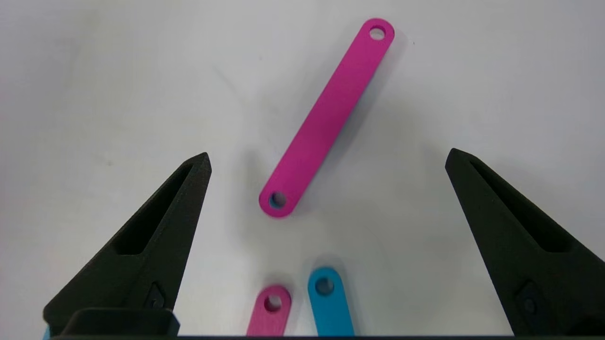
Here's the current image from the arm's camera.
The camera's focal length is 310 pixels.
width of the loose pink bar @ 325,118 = 0.8 inches
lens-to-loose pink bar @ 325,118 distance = 6.7 inches
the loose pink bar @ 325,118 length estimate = 5.1 inches
